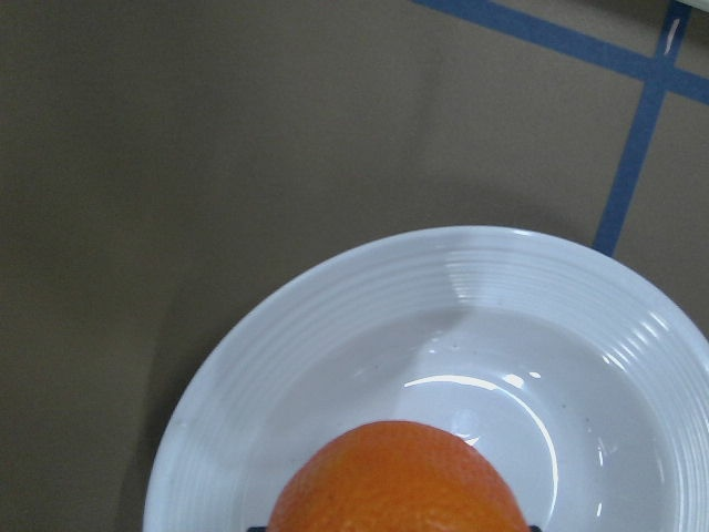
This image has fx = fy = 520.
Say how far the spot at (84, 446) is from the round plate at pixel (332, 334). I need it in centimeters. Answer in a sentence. I get 11.3 centimeters.
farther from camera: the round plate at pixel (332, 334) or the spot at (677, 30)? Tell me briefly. Probably the spot at (677, 30).
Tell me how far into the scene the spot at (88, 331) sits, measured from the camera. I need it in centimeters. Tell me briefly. About 19.9 centimeters.
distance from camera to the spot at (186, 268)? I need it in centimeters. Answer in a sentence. The camera is 20.0 centimeters from the spot at (186, 268).
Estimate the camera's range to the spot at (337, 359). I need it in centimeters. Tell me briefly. Close to 18.2 centimeters.
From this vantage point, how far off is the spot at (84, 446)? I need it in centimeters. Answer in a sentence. It's 20.3 centimeters away.
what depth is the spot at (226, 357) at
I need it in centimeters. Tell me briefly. About 16.9 centimeters from the camera.
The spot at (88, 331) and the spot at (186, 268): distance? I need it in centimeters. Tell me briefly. roughly 4.5 centimeters
